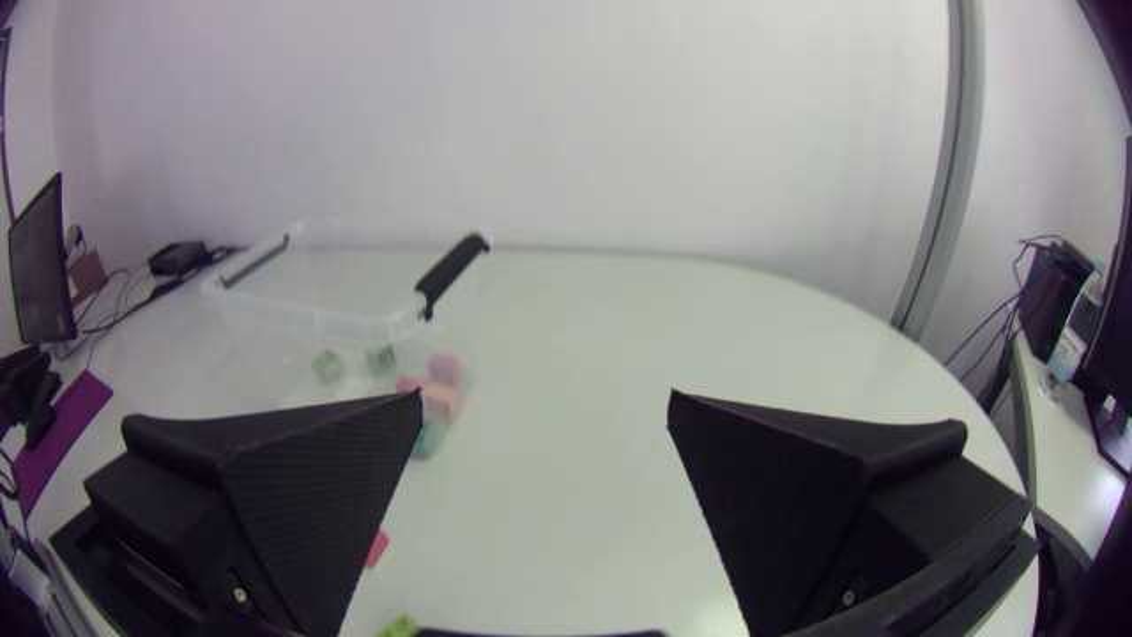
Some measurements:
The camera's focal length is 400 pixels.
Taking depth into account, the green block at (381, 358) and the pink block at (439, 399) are 97 millimeters apart.
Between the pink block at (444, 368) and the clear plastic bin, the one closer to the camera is the clear plastic bin.
